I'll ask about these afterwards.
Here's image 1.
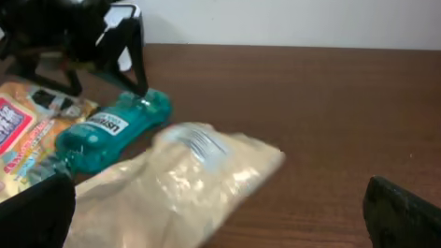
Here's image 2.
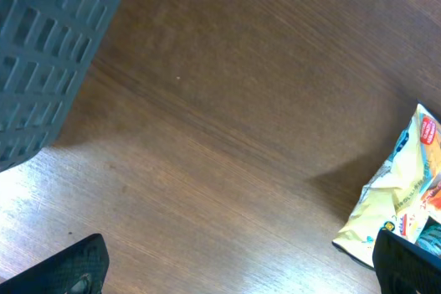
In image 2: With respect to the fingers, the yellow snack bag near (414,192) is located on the right.
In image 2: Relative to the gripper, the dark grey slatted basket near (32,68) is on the left.
